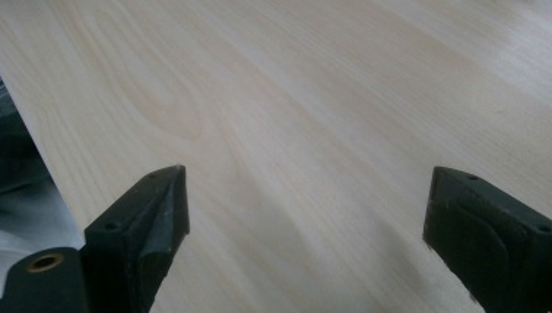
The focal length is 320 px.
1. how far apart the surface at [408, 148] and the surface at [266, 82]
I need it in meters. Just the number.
0.075
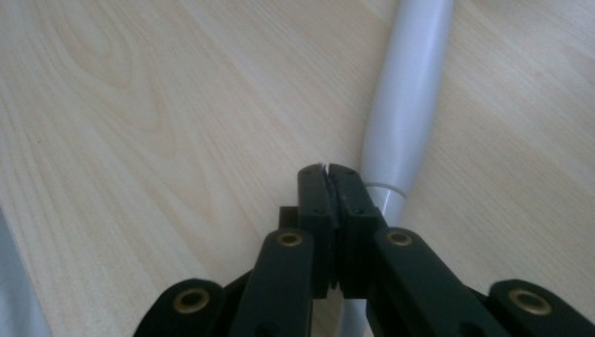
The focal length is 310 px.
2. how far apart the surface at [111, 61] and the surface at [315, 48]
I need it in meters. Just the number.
0.101
